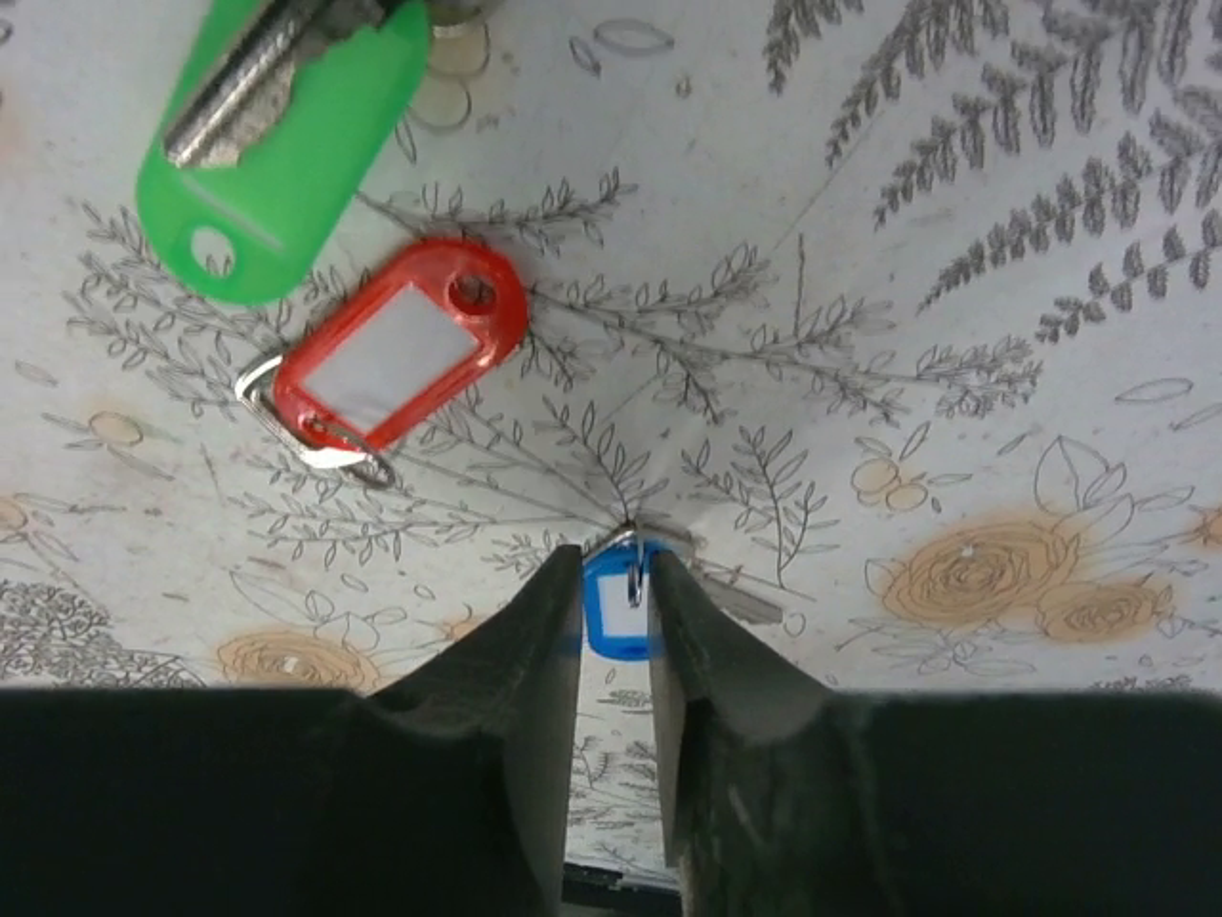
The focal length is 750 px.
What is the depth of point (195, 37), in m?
0.086
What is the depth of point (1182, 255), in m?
0.110
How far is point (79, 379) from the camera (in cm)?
12.3
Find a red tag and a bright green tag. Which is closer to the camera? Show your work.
Red tag: pixel (440, 316), depth ≈ 11.1 cm
Bright green tag: pixel (277, 201), depth ≈ 9.1 cm
Depths: 9.1 < 11.1
Closer: bright green tag
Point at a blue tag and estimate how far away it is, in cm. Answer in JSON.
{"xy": [617, 629], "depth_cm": 17.8}
